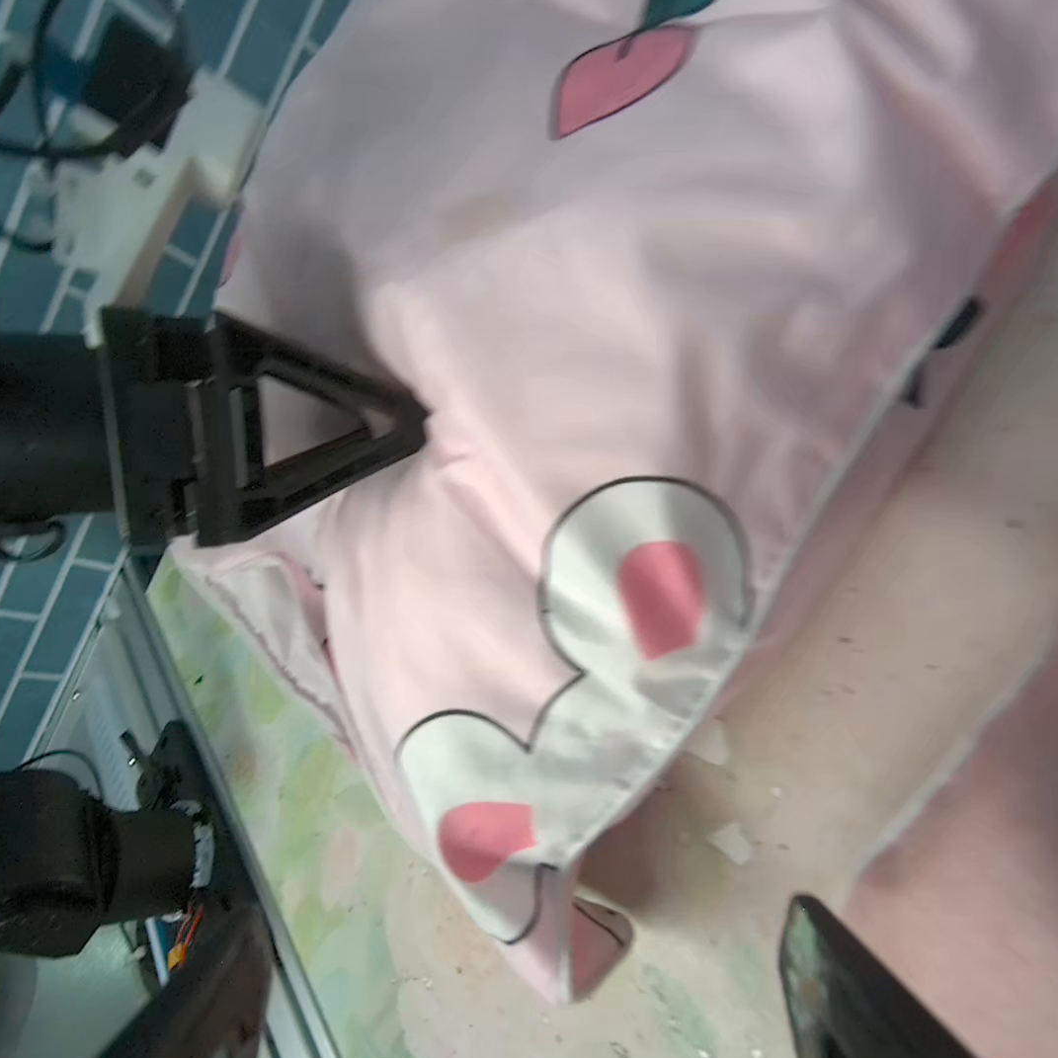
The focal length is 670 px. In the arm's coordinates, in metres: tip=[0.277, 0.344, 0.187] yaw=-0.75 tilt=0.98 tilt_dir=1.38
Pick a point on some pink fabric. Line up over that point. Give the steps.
Pink fabric: at (645, 178)
Going straight down, the gripper lands at: (821, 841)
Error right in the picture ≈ 0.005 m, after correcting for the viewing angle (in raw pixels, the point is left of the landing spot)
Error up in the picture ≈ 0.165 m
Picture right, in the arm's axes = (cos(yaw), sin(yaw)) = (cos(-0.75), sin(-0.75)) = (0.732, -0.682)
Picture up, in the arm's axes = (-sin(yaw), cos(yaw)) = (0.682, 0.732)
Move = error right · picture right + error up · picture up = 0.005 · (0.732, -0.682) + 0.165 · (0.682, 0.732) = (0.116, 0.117) m
Target = tip + move = (0.277, 0.344) + (0.116, 0.117) = (0.393, 0.461) m
Distance to move = √(0.116² + 0.117²) = 0.165 m
Lined up before moving (within 0.02 m)? 0.165 ≥ 0.02, so no
